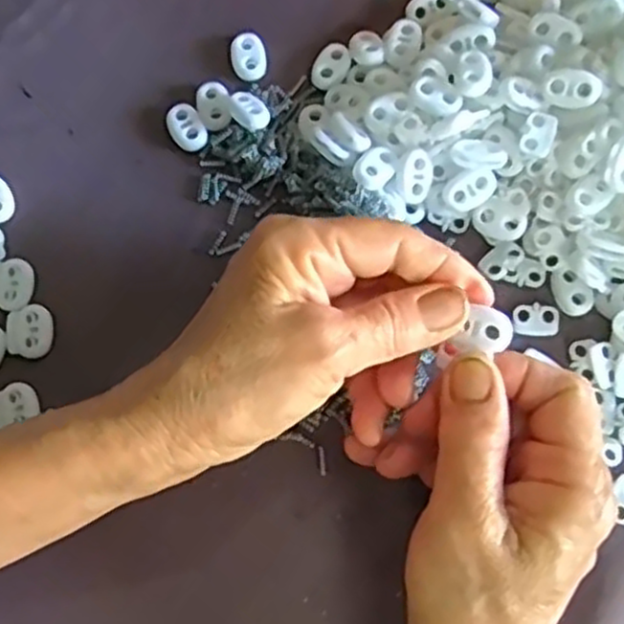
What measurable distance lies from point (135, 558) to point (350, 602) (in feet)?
0.277

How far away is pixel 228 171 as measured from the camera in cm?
33.2

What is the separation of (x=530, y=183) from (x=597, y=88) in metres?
0.044

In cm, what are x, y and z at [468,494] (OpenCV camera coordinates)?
(4.8, 5.6, 23.6)

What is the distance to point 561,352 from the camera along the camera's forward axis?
12.58 inches

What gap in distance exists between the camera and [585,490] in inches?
9.30

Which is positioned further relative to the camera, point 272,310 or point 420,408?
point 420,408

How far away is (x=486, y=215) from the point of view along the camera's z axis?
1.061 feet

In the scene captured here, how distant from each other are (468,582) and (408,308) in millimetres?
86

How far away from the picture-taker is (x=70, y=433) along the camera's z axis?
23.2 centimetres

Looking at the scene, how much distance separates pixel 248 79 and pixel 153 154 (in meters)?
0.055

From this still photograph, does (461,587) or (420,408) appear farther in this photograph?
(420,408)

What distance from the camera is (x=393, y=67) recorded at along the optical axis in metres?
0.339

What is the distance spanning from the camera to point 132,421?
231mm

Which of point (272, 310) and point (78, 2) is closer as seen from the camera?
point (272, 310)

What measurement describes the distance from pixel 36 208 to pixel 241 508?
15.6 cm

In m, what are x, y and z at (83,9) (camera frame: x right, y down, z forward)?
(-0.107, -0.142, 0.353)

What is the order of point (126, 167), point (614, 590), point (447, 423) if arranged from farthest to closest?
1. point (126, 167)
2. point (614, 590)
3. point (447, 423)

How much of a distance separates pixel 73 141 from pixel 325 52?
0.120 metres

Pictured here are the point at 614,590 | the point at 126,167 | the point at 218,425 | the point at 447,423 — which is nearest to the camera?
the point at 218,425

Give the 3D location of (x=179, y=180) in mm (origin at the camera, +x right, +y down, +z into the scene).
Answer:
(-58, -58, 332)

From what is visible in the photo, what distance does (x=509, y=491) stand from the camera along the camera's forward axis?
9.76 inches

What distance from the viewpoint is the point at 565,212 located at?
12.49 inches
